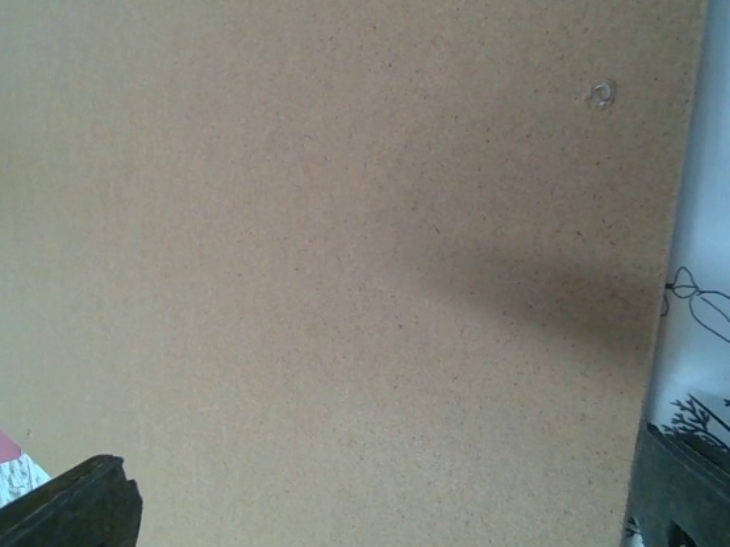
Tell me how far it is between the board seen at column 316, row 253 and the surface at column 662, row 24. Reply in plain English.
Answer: Around 90 mm, point to point.
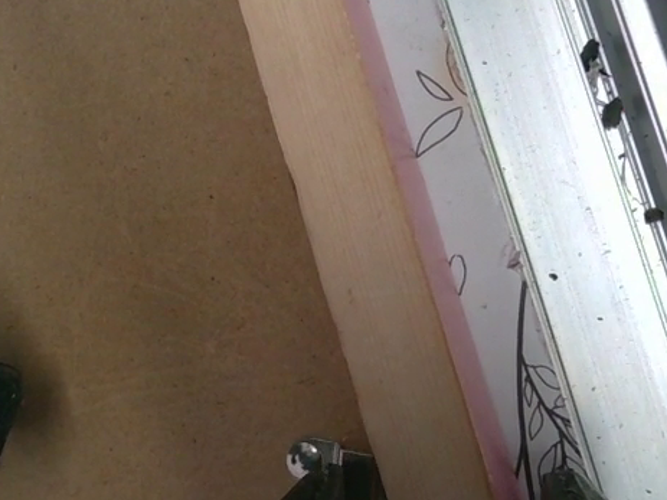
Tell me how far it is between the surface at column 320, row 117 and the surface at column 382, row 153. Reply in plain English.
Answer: Around 11 mm, point to point.
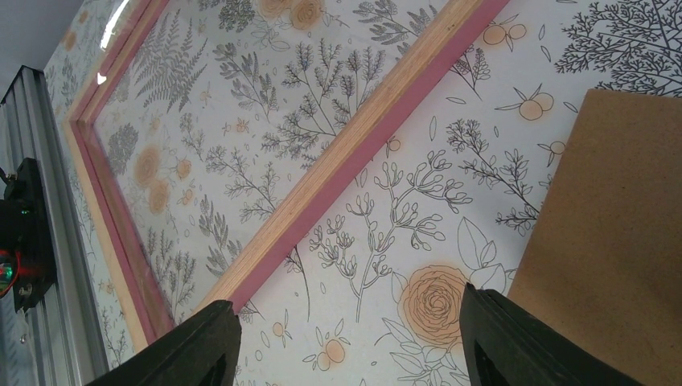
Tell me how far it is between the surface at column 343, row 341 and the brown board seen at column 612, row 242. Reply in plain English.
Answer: Around 136 mm, point to point.
